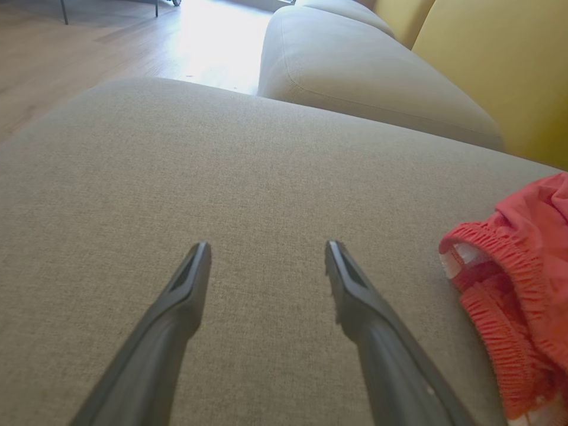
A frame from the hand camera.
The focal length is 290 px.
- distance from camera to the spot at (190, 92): 0.381 m.
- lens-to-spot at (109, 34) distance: 1.584 m.
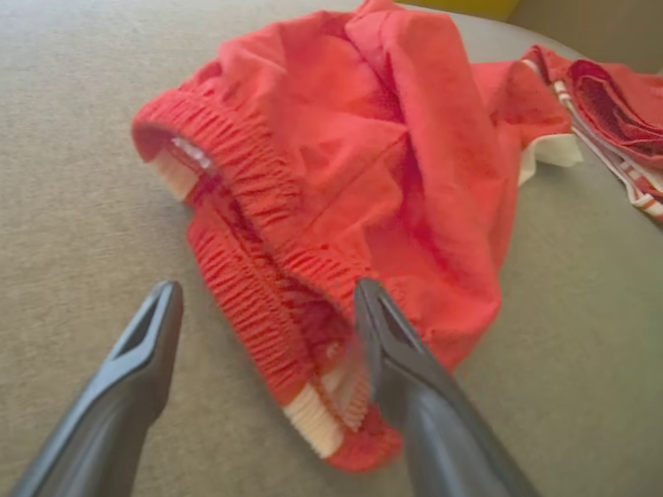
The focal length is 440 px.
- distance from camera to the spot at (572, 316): 0.231 m.
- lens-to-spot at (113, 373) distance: 0.074 m.
